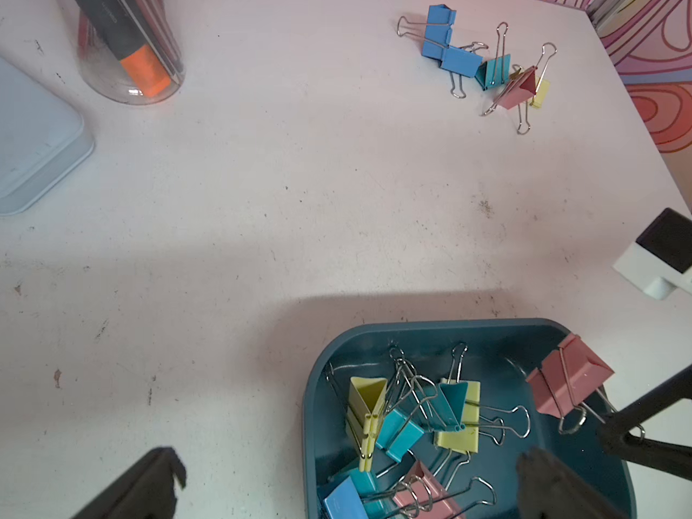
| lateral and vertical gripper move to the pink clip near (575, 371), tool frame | Right: 167 millimeters, down: 94 millimeters. |
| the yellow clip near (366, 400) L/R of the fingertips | Right. |
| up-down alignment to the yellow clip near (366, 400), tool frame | Down: 97 millimeters. |
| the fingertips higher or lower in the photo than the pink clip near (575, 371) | Lower. |
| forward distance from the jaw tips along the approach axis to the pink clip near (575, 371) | 139 millimeters. |
